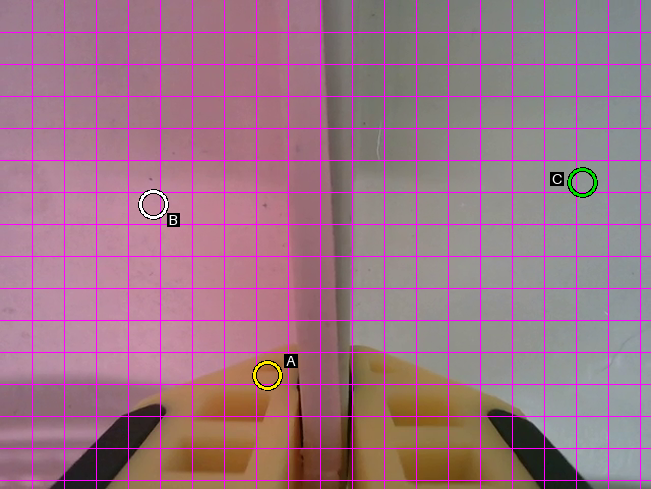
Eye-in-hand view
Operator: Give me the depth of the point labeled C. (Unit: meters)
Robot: I'd say 0.126 metres.
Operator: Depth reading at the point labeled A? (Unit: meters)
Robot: About 0.075 metres from the camera.
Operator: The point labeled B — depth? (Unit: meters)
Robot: 0.131 metres.
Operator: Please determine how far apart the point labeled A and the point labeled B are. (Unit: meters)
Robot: Roughly 0.082 metres in a straight line.
